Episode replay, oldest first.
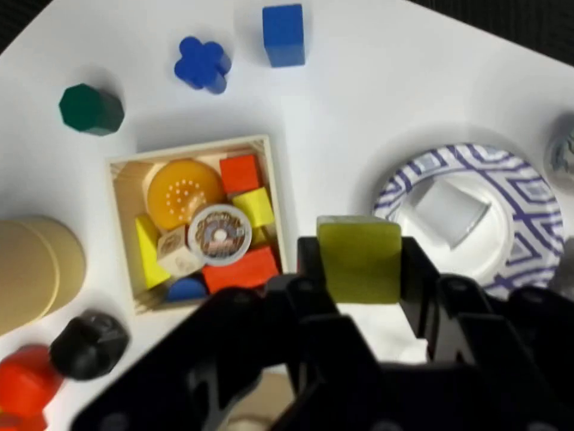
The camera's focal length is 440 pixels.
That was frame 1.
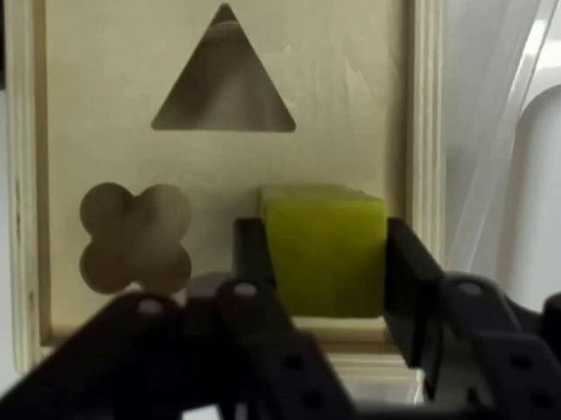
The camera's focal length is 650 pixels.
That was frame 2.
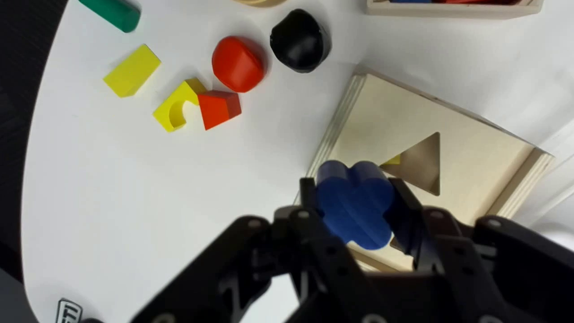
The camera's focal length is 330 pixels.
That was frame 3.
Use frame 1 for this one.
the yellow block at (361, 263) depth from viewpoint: 6 in.
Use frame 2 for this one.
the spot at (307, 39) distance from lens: 8 in.
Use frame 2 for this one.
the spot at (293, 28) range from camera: 8 in.
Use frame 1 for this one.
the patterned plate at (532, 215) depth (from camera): 14 in.
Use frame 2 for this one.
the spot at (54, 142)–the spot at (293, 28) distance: 4 in.
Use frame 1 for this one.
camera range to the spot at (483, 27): 44 in.
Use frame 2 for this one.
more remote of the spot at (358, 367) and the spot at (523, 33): The spot at (523, 33).
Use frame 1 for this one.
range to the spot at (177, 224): 15 in.
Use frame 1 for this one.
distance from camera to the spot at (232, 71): 15 in.
